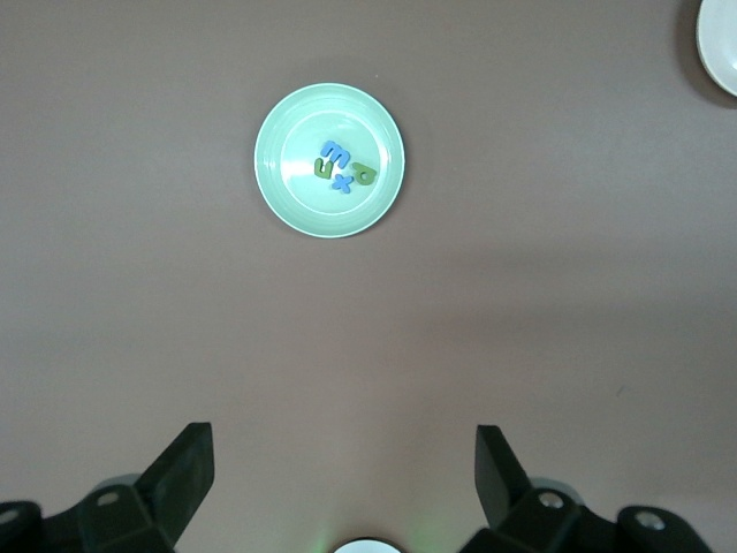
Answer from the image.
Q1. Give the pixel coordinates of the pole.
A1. This photo doesn't show any pole.

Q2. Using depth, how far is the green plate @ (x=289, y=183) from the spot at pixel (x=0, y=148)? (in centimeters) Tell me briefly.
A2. 41.2 cm

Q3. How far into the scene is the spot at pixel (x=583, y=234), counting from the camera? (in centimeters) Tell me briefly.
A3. About 61.9 cm from the camera.

